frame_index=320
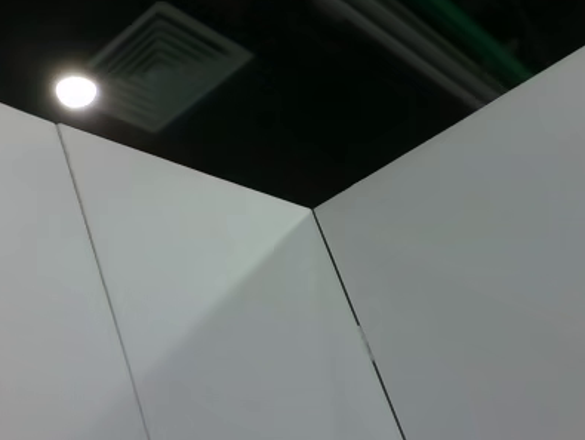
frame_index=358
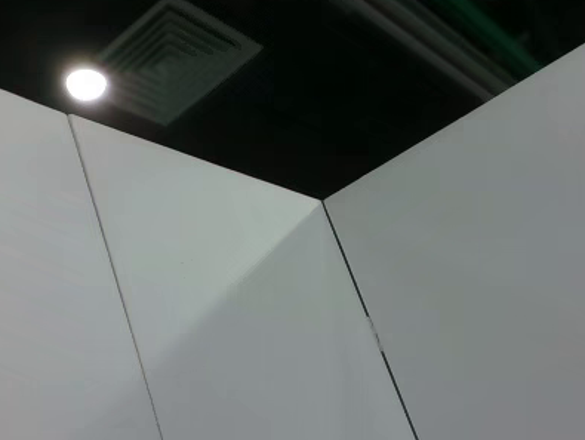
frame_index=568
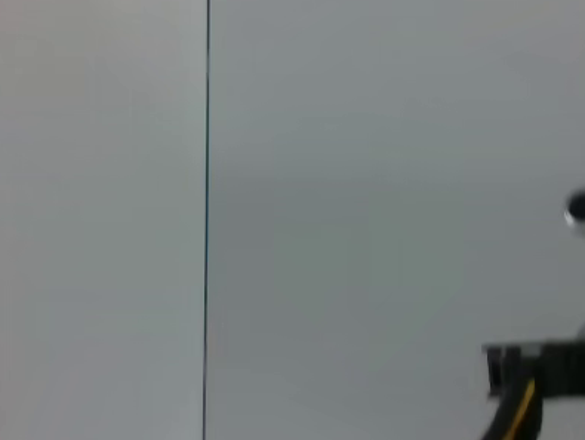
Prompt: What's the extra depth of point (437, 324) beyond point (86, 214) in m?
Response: 0.19

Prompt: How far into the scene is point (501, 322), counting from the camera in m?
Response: 0.85

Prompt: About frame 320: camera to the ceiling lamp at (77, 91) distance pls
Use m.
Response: 3.05

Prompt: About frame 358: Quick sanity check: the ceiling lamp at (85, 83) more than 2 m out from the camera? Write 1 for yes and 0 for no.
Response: 1

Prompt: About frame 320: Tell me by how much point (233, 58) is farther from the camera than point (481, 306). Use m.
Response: 2.39

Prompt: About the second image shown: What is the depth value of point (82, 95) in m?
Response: 3.07

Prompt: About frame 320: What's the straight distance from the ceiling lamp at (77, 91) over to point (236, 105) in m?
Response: 0.63

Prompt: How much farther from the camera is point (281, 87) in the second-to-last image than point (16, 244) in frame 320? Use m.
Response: 2.86

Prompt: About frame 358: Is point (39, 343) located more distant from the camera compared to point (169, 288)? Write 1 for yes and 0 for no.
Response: 0

